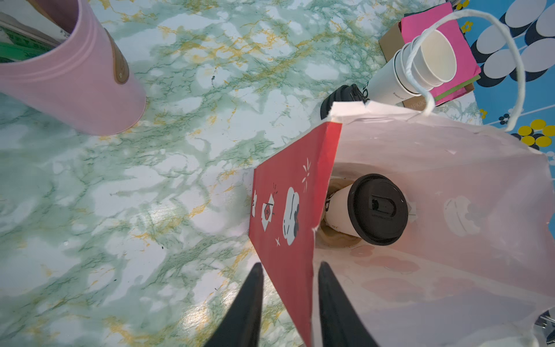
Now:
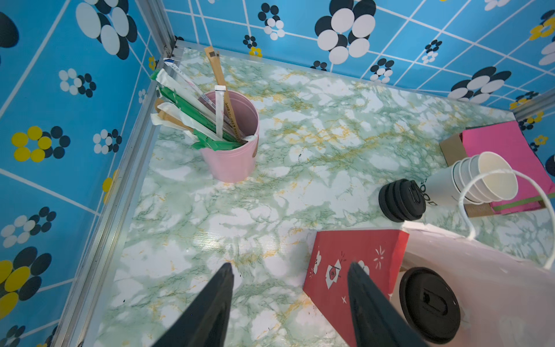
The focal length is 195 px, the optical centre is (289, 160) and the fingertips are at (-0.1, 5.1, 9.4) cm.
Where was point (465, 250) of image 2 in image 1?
[416, 138]
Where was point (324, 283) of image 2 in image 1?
[261, 225]
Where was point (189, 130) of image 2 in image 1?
out of view
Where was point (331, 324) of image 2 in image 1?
[267, 270]
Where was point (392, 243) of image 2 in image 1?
[318, 145]
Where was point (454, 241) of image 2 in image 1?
[405, 125]
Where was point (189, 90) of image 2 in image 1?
out of view
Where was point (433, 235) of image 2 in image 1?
[378, 124]
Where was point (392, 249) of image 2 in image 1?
[317, 156]
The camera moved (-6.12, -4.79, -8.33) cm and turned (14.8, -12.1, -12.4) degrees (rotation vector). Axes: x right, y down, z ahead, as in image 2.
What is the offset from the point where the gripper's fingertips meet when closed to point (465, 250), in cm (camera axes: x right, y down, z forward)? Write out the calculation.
In image 1: (416, 138)
Lens distortion: small, but non-square pixels can throw off triangulation
Depth by eye ~ 21.9 cm
Right of the camera ~ 19.8 cm
Down from the camera ~ 9.5 cm
Offset = (right, down, depth) - fingertips = (19.8, 9.5, 21.9) - (-0.1, 5.1, 9.4) = (19.9, 4.4, 12.5) cm
Would closing now pinch that exact spot? no
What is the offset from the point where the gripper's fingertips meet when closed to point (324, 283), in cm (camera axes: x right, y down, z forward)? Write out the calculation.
In image 1: (261, 225)
Lens distortion: small
With the camera's turn undone = (261, 225) rotated by (-14.8, 12.1, 12.4) degrees = (281, 282)
Parallax in x = 281 - 324 = -43 px
Pixels from centre = 281 - 289 = -8 px
Depth = (focal length * move right - pixels from centre * move ahead) / parallax = (195 * (-6.12) - (-8) * (-8.33)) / (-43) = (-1193.4 - 66.64) / (-43) = -1260.04 / (-43) = 29.3 cm
Right of the camera ~ 5.3 cm
Down from the camera ~ 17.3 cm
Offset = (right, down, depth) - fingertips = (5.3, 17.3, 29.3) - (-0.1, 5.1, 9.4) = (5.4, 12.2, 19.9) cm
Would closing now pinch that exact spot? no
